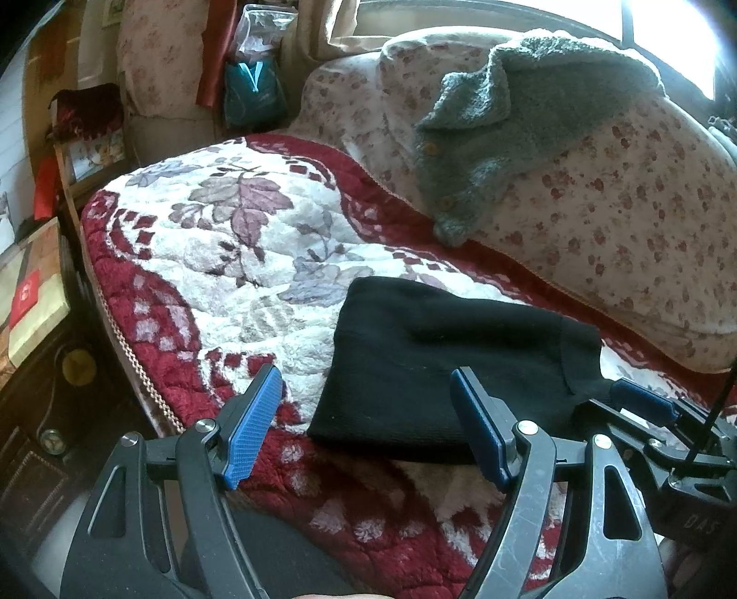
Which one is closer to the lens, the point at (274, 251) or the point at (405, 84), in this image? point at (274, 251)
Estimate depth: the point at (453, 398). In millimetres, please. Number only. 109
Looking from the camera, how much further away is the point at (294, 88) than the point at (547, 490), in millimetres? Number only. 706
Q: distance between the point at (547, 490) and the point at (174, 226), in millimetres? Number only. 395
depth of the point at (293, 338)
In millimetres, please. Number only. 277
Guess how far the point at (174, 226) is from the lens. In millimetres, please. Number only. 286
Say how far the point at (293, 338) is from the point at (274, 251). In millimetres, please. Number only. 148
